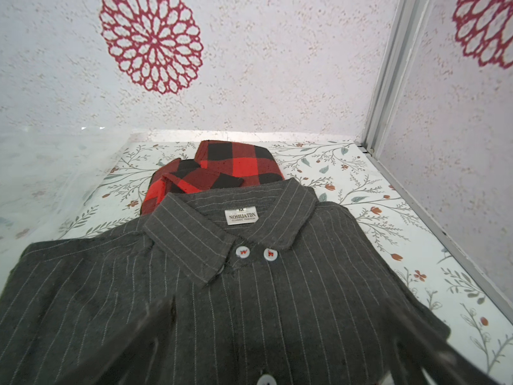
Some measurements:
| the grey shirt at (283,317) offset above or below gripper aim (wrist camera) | 4.4 cm down |
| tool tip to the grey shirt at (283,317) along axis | 2.7 cm |
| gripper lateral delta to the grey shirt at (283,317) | 0.4 cm to the right |
